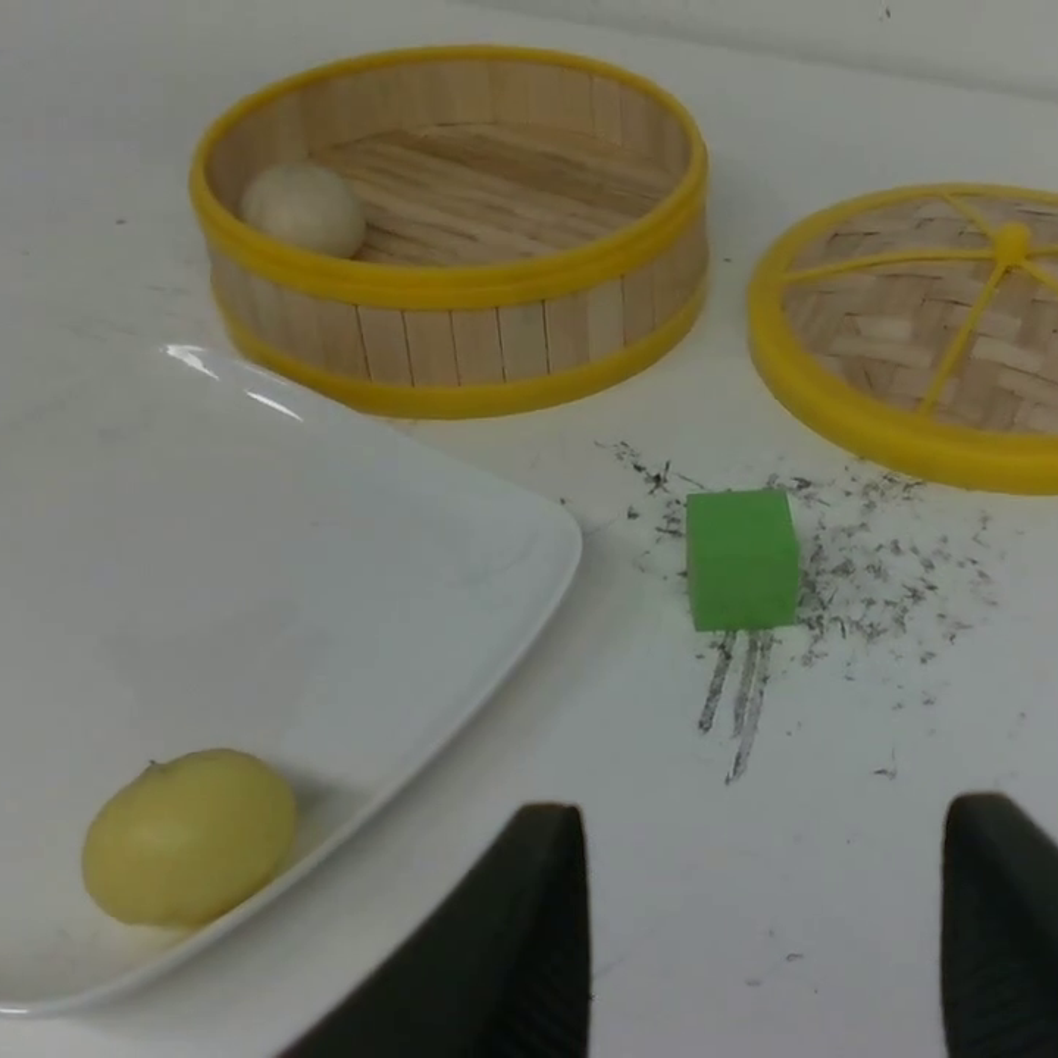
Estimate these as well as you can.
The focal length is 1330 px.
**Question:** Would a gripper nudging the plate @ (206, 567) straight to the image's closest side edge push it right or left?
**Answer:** Left

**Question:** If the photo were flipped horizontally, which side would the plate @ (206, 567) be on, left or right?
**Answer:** Right

